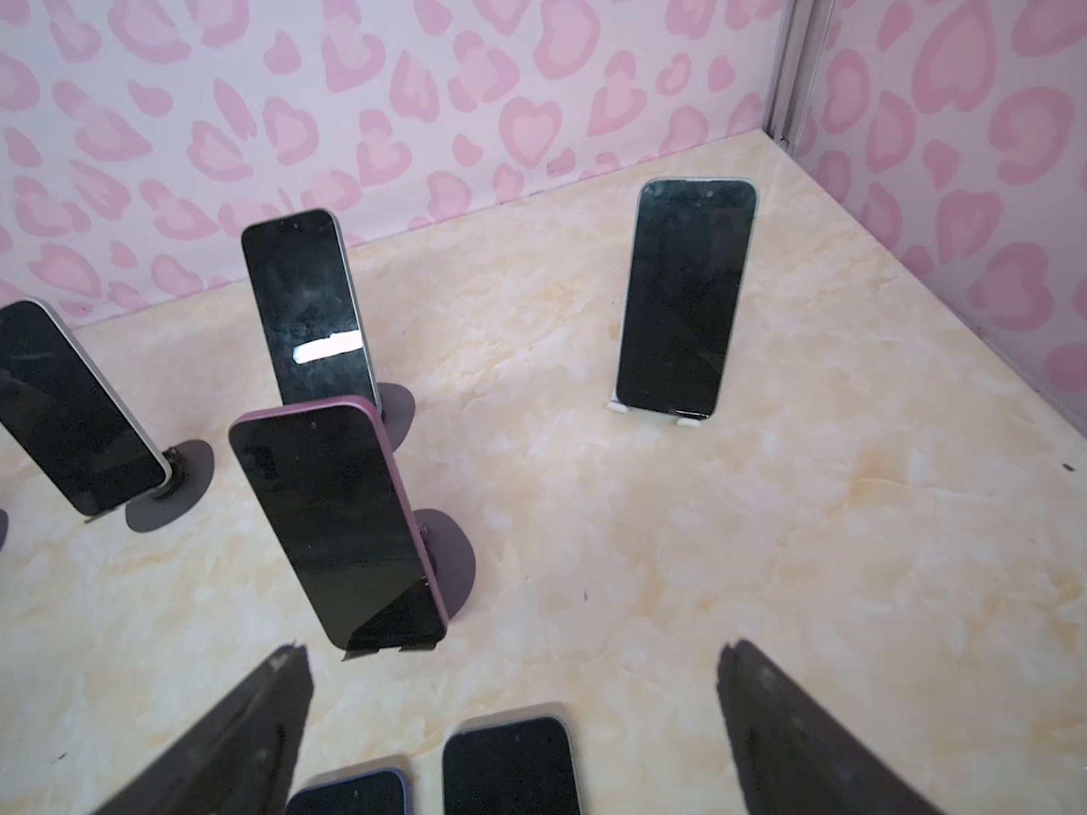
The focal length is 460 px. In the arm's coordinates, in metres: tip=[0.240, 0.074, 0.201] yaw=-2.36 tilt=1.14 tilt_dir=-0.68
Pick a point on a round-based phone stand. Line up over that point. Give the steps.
Round-based phone stand: pixel (454, 557)
Spot straight below the gripper: (589, 741)
Offset right in the picture ≈ -0.081 m
Offset up in the picture ≈ 0.102 m
Picture right, in the arm's axes = (cos(yaw), sin(yaw)) = (cos(-2.36), sin(-2.36)) = (-0.710, -0.704)
Picture up, in the arm's axes = (-sin(yaw), cos(yaw)) = (0.704, -0.710)
Move = offset right × picture right + offset up × picture up = -0.081 × (-0.710, -0.704) + 0.102 × (0.704, -0.710) = (0.129, -0.015) m
New position = tip + move = (0.240, 0.074) + (0.129, -0.015) = (0.369, 0.059) m
Length of the move = √(0.129² + (-0.015)²) = 0.130 m
Lined up before the move (within 0.02 m)? 0.130 ≥ 0.02, so no
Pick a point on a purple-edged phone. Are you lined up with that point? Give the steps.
Purple-edged phone: pixel (342, 528)
Spot straight below the gripper: (589, 741)
Offset right in the picture ≈ -0.101 m
Offset up in the picture ≈ 0.077 m
Picture right, in the arm's axes = (cos(yaw), sin(yaw)) = (cos(-2.36), sin(-2.36)) = (-0.710, -0.704)
Picture up, in the arm's axes = (-sin(yaw), cos(yaw)) = (0.704, -0.710)
Move = offset right × picture right + offset up × picture up = -0.101 × (-0.710, -0.704) + 0.077 × (0.704, -0.710) = (0.126, 0.016) m
New position = tip + move = (0.240, 0.074) + (0.126, 0.016) = (0.366, 0.090) m
Length of the move = √(0.126² + 0.016²) = 0.127 m
Lined up (within 0.02 m)? 0.127 ≥ 0.02, so no
